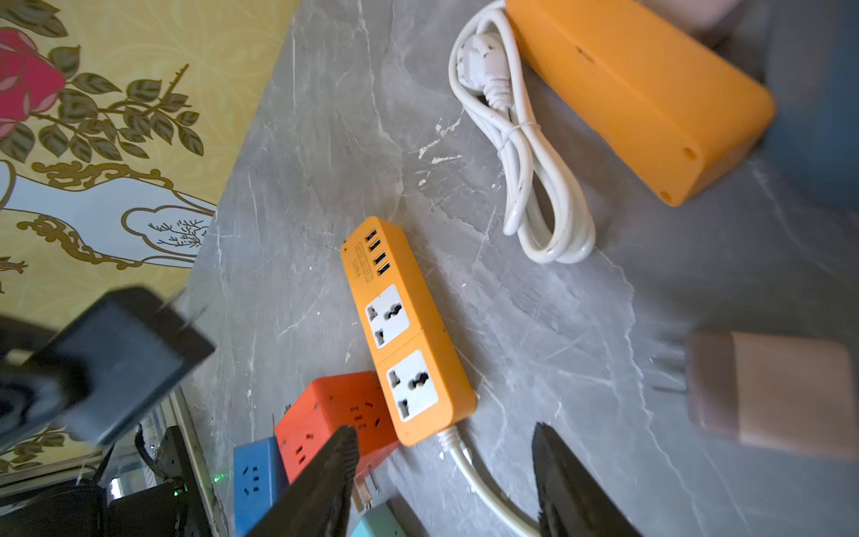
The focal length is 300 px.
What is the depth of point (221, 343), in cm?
41.1
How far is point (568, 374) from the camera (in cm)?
17.9
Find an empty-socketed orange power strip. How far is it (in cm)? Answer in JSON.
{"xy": [427, 390], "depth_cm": 19.2}
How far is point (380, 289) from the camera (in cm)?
22.7
